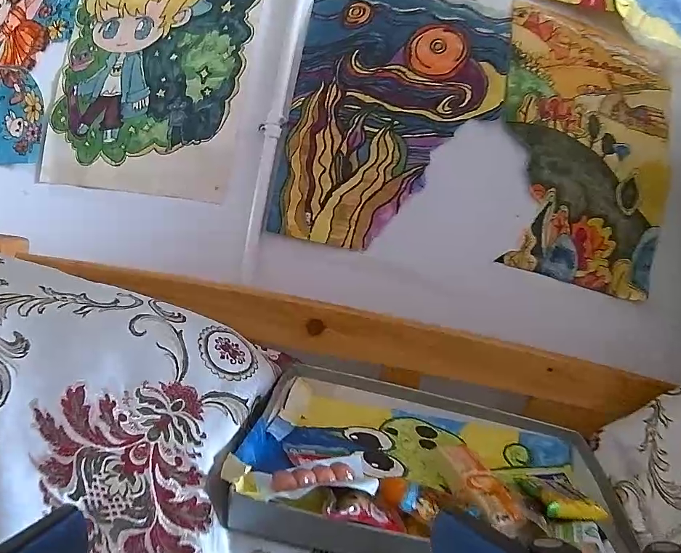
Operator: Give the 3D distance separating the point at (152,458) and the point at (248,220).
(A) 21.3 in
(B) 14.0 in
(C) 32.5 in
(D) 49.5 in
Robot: (B)
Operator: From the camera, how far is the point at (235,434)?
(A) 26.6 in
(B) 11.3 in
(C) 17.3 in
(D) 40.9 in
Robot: (C)
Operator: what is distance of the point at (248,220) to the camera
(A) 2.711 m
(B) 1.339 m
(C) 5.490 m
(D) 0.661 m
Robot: (D)
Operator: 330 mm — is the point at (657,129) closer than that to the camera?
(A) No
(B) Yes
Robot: (A)
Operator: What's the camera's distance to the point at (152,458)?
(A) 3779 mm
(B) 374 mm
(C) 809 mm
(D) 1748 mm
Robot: (B)
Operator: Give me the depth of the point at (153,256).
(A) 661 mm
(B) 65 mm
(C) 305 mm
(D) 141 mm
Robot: (A)
